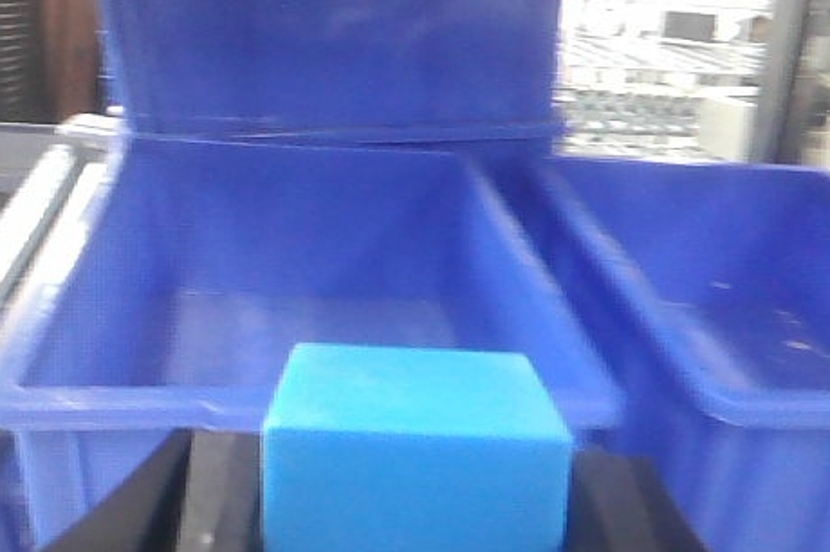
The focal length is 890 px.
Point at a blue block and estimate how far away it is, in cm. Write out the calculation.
Position in the image: (415, 498)
Edges: (261, 519), (564, 531)
Size in the image = sqrt((564 - 261)^2 + (531 - 519)^2) = 303 px
Real size ≈ 3.5 cm
Depth = focal length * real size / size in the image = 890 * 3.5 / 303 = 10.3 cm
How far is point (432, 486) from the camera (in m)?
0.10
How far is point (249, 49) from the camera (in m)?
0.88
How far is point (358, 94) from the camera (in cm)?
91.4
